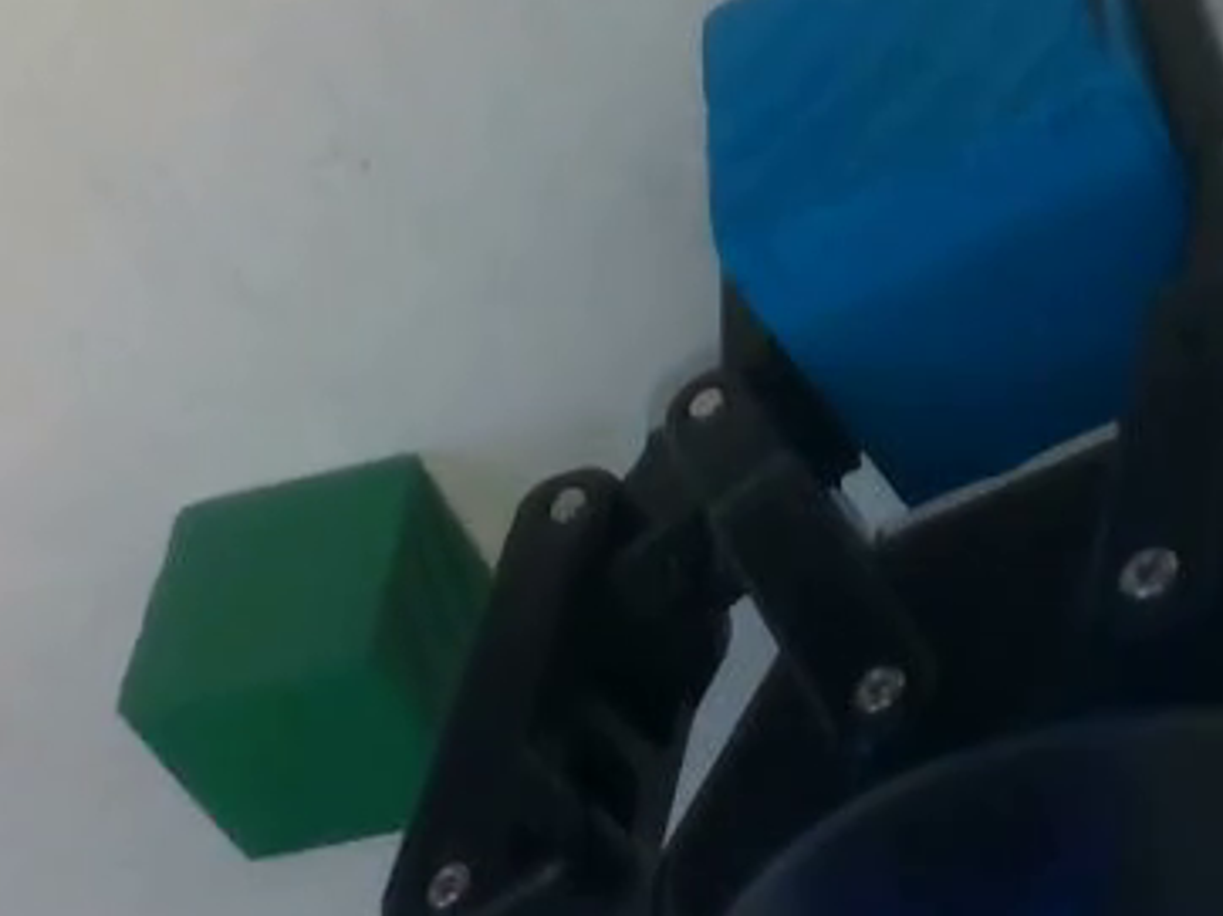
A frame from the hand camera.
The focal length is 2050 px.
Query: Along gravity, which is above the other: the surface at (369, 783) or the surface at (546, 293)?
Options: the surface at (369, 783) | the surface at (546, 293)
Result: the surface at (369, 783)
